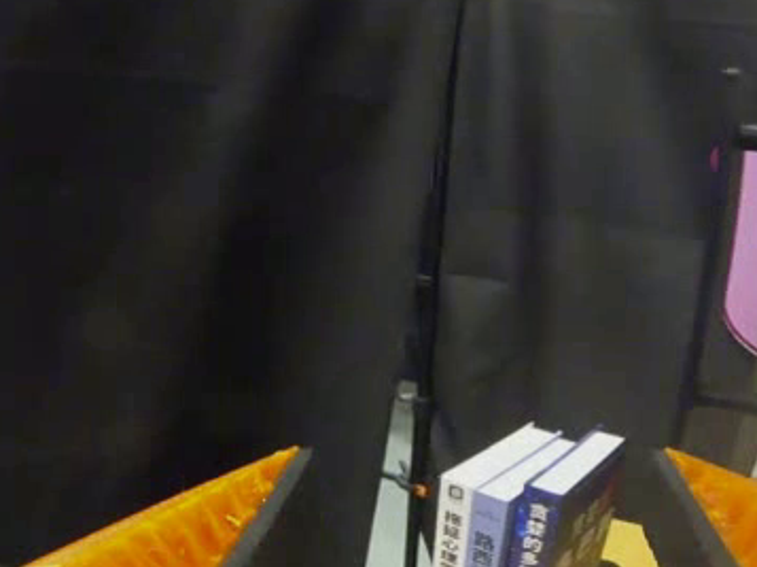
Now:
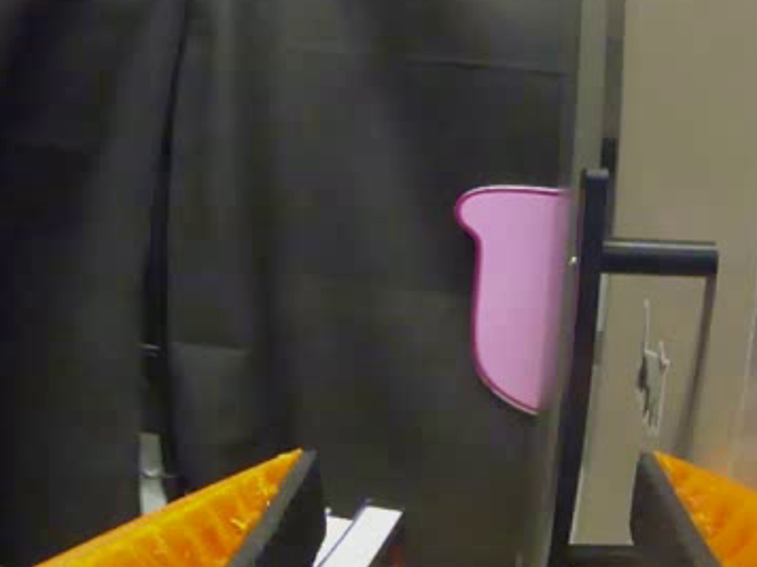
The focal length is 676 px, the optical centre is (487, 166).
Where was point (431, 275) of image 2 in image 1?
[684, 219]
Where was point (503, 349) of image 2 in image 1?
[742, 291]
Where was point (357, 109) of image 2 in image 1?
[623, 66]
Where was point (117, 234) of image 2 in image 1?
[402, 173]
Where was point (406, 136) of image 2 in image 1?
[665, 90]
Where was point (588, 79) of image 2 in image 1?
out of view
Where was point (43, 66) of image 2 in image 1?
[337, 27]
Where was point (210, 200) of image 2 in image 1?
[489, 146]
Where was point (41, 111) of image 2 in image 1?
[336, 64]
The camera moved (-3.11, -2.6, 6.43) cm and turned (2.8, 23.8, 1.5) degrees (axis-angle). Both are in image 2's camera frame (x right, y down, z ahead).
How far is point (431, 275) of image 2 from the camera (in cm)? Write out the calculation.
Match in image 1: (684, 219)
Lens distortion: too large to triangulate
Depth ≈ 73.6 cm
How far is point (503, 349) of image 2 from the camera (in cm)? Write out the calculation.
Match in image 1: (742, 291)
Lens distortion: too large to triangulate
Depth ≈ 73.0 cm
